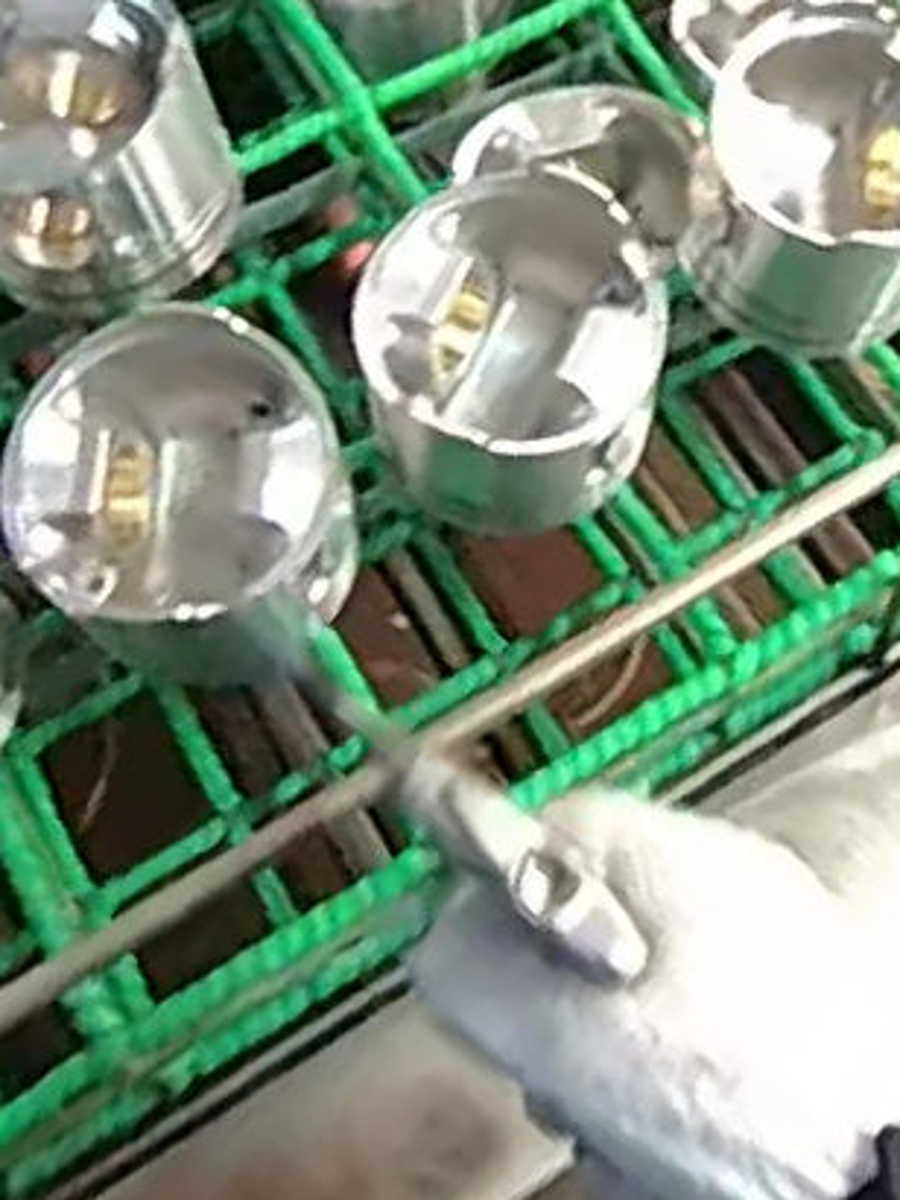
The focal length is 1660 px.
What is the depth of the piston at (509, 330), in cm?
63.7
